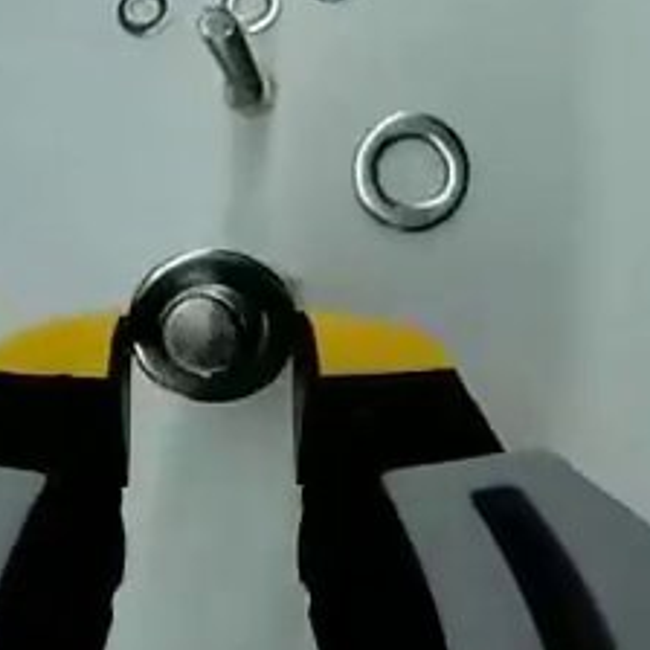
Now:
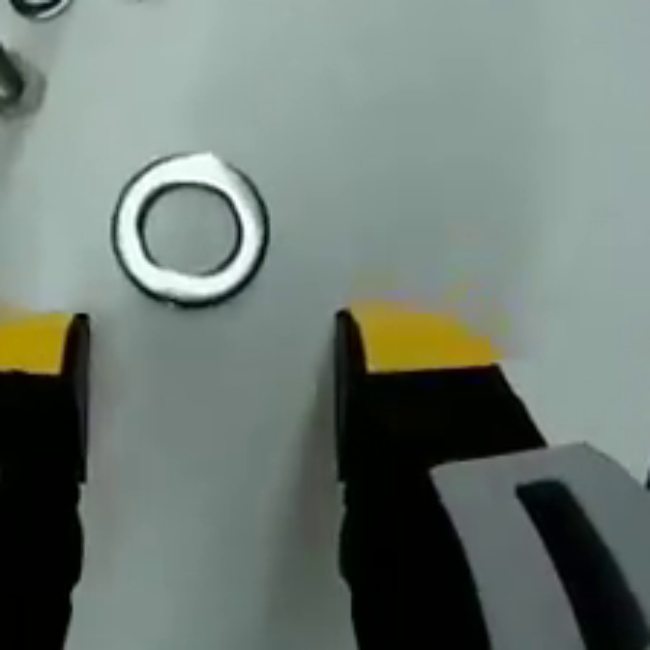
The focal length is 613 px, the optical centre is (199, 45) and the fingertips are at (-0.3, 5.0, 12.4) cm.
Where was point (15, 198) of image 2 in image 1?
[273, 174]
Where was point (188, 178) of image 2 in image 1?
[401, 131]
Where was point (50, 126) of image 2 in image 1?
[286, 114]
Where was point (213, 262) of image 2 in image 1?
[432, 192]
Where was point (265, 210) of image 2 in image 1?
[462, 146]
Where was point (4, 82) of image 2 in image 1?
[252, 88]
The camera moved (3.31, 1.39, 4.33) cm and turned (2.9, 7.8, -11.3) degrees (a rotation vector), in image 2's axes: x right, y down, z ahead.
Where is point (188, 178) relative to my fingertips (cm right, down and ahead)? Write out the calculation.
In image 1: (401, 131)
Lens distortion: too large to triangulate
Depth by eye ≈ 14.3 cm
Right of the camera = (x - centre x) * depth / focal length = (188 - 199) * 14.3 / 613 = -0.3 cm
Down from the camera = (y - centre y) * depth / focal length = (178 - 45) * 14.3 / 613 = 3.1 cm
From the fingertips = (right, down, depth) - fingertips = (-0.3, 3.1, 14.3) - (-0.3, 5.0, 12.4) = (0.0, -1.9, 1.9) cm
Between the fingers? no
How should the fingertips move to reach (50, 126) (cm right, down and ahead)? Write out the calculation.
In image 1: (286, 114)
Lens distortion: small
Corrected for the turn = (286, 114) rotated by (-2.9, -7.8, 11.3) degrees = (185, 152)
Disparity in x = 185 - 50 = 135 px
Pixels from centre = 185 - 199 = -14 px
Depth = (focal length * move right - pixels from centre * move ahead) / disparity = (613 * 3.31 - (-14) * 4.33) / 135 = (2029.03 - (-60.62)) / 135 = 2089.65 / 135 = 15.5 cm
Right of the camera = (x - centre x) * depth / focal length = (50 - 199) * 15.5 / 613 = -3.8 cm
Down from the camera = (y - centre y) * depth / focal length = (126 - 45) * 15.5 / 613 = 2.0 cm
From the fingertips = (right, down, depth) - fingertips = (-3.8, 2.0, 15.5) - (-0.3, 5.0, 12.4) = (-3.5, -3.0, 3.1) cm
Between the fingers? no
